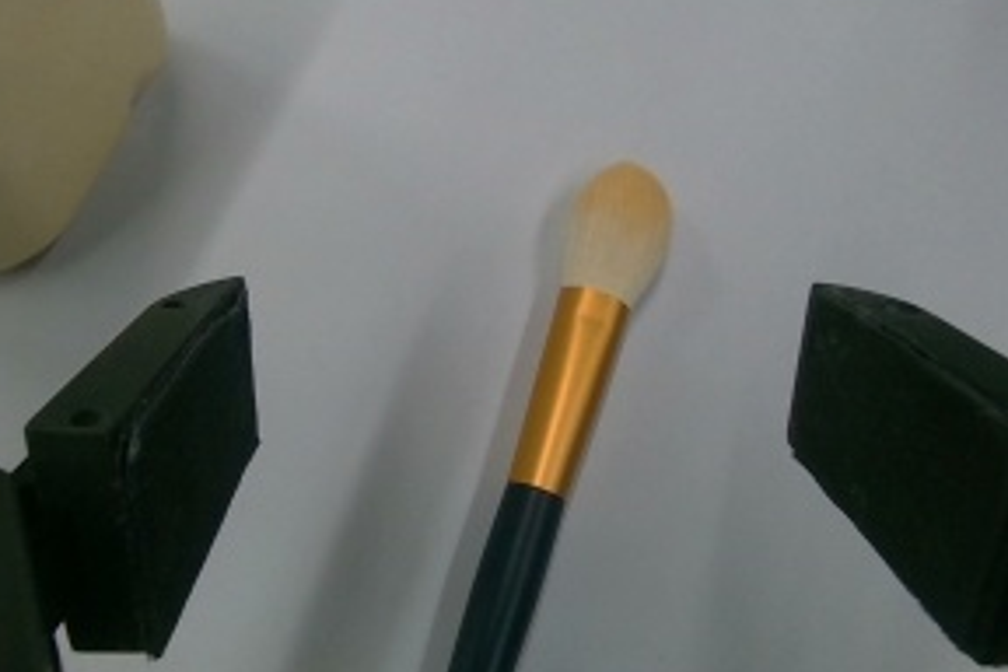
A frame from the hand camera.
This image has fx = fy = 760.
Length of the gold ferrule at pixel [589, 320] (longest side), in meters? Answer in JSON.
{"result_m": 0.044}
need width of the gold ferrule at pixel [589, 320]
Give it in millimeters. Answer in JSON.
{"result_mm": 13}
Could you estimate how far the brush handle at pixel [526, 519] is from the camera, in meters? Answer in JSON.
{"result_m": 0.149}
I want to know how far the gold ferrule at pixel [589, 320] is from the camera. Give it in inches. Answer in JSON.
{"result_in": 6.5}
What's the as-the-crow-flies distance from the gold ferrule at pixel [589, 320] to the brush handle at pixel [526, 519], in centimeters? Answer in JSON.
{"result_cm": 4.5}
